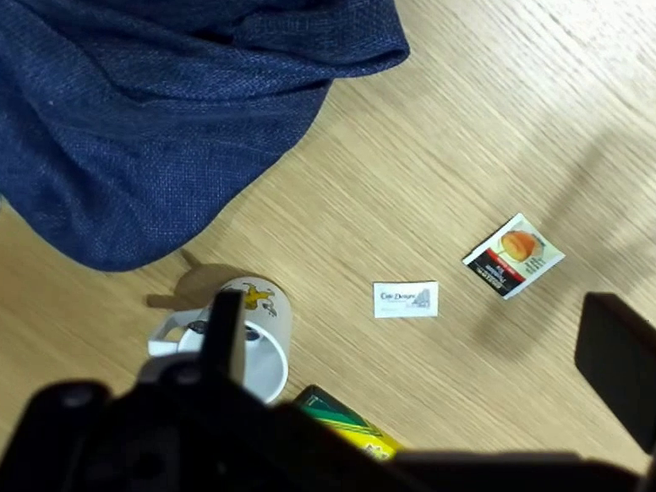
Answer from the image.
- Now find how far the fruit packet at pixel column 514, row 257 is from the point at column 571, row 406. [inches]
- 7 inches
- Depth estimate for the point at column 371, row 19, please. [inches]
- 16 inches
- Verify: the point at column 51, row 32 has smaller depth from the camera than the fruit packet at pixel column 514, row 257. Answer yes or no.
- Yes
